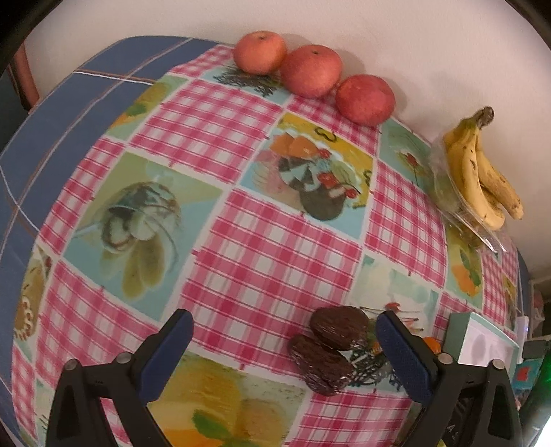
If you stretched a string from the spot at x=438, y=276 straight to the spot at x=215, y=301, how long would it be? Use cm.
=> ~23.1 cm
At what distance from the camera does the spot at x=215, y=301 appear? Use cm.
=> ~14.7 cm
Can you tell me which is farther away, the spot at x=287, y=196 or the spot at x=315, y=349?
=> the spot at x=287, y=196
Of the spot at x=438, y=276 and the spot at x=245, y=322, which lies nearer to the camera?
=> the spot at x=245, y=322
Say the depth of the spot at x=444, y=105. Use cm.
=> ~23.4 cm
